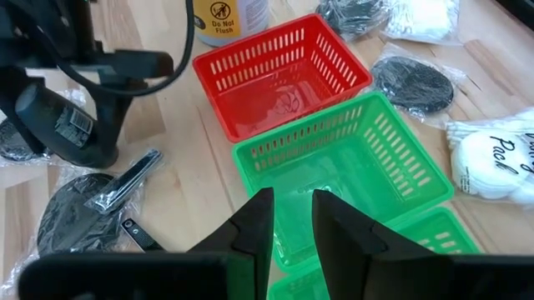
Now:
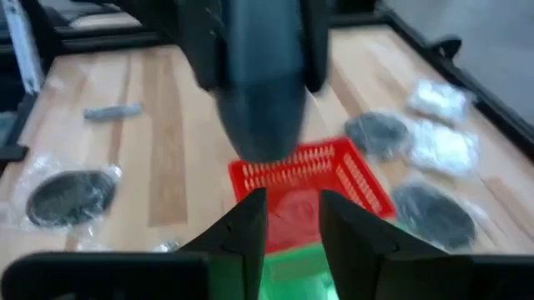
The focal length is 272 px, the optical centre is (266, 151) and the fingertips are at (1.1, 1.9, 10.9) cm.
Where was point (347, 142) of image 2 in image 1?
[319, 21]
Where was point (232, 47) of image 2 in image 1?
out of view
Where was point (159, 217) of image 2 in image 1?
[137, 134]
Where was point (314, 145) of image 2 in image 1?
[284, 29]
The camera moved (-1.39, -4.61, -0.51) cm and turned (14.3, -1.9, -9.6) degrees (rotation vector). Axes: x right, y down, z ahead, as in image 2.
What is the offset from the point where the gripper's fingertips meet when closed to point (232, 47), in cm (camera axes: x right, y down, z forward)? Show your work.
In image 1: out of view, so can't triangulate
Depth: about 10.0 cm
Right of the camera = (x - centre x) * depth / focal length = (232 - 266) * 10.0 / 272 = -1.2 cm
Down from the camera = (y - centre y) * depth / focal length = (47 - 151) * 10.0 / 272 = -3.8 cm
From the fingertips = (right, down, depth) - fingertips = (-1.2, -3.8, 10.0) - (1.1, 1.9, 10.9) = (-2.3, -5.7, -0.9) cm
Is that point where the fingertips would close? no
